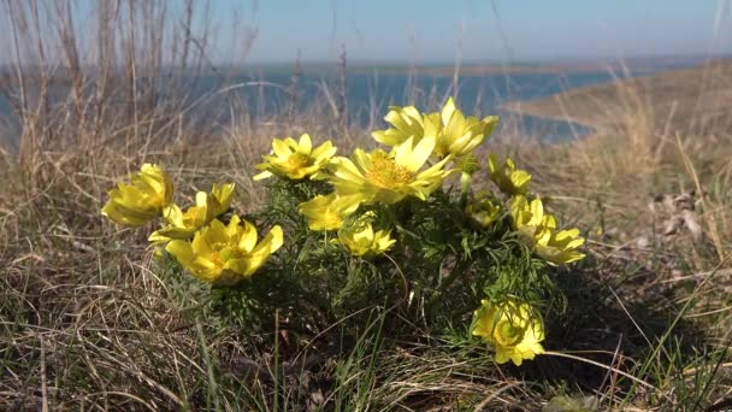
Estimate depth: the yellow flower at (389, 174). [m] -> ~0.504 m
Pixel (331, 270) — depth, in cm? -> ~56.5 cm
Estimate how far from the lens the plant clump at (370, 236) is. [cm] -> ~51.8 cm
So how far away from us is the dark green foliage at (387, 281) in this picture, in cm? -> ~55.5 cm
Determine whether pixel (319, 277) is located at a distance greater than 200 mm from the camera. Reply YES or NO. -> YES
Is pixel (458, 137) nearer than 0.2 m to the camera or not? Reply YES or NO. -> NO
